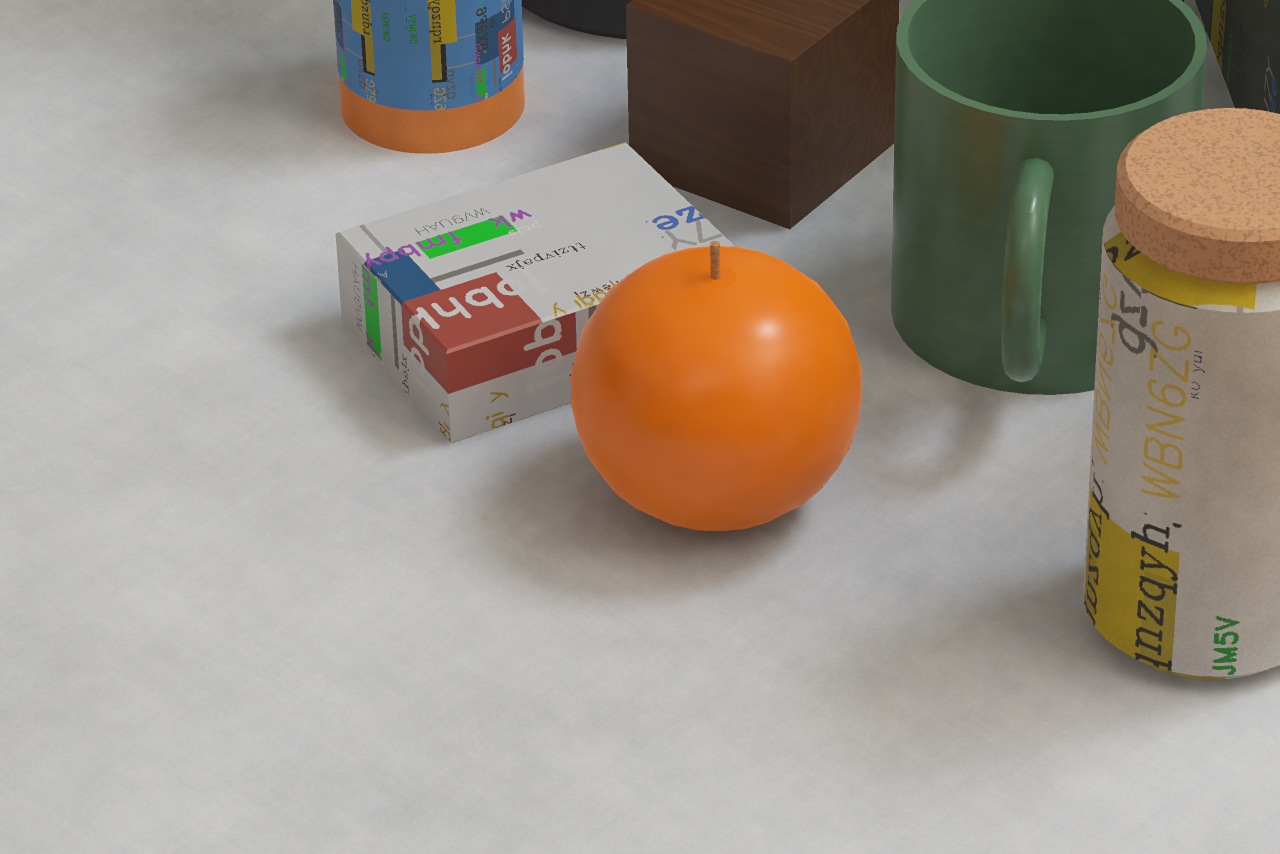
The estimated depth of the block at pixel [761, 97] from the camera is 1205 mm.
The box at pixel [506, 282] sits 1151 mm from the camera.
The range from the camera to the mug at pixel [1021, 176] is 1105 mm.
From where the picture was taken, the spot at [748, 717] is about 1050 mm away.
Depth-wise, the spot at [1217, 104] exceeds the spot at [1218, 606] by 239 mm.
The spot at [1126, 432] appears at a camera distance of 1022 mm.
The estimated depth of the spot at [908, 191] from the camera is 1149 mm.
